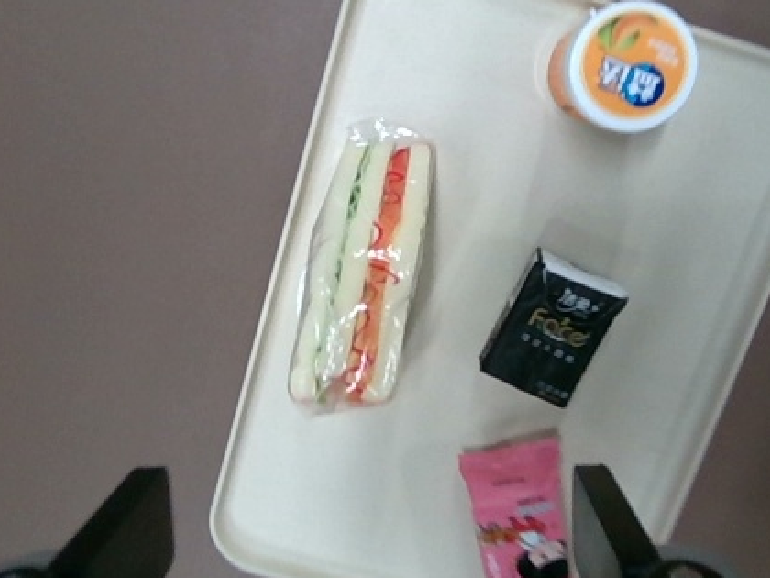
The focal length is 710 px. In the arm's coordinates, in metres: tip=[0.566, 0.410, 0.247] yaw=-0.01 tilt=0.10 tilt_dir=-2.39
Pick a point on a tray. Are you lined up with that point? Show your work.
Tray: pixel (343, 505)
Spot straight below the gripper: (437, 243)
Error right in the picture ≈ -0.057 m
Error up in the picture ≈ -0.160 m
Picture right, in the arm's axes = (cos(yaw), sin(yaw)) = (cos(-0.01), sin(-0.01)) = (1.000, -0.010)
Picture up, in the arm's axes = (-sin(yaw), cos(yaw)) = (0.010, 1.000)
Move = error right * picture right + error up * picture up = -0.057 * (1.000, -0.010) + (-0.160) * (0.010, 1.000) = (-0.059, -0.159) m
Goal = tip + move = (0.566, 0.410) + (-0.059, -0.159) = (0.507, 0.251) m
Length of the move = sqrt((-0.059)^2 + (-0.159)^2) = 0.170 m
Lined up (within 0.02 m)? 0.170 >= 0.02, so no
